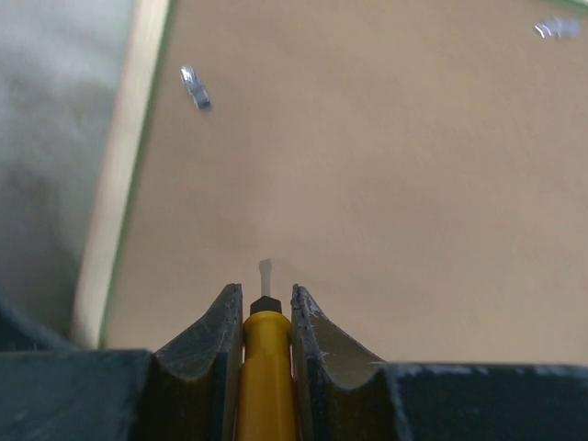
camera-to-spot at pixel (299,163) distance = 0.22 m
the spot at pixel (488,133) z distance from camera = 0.23 m
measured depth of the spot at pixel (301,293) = 0.13 m
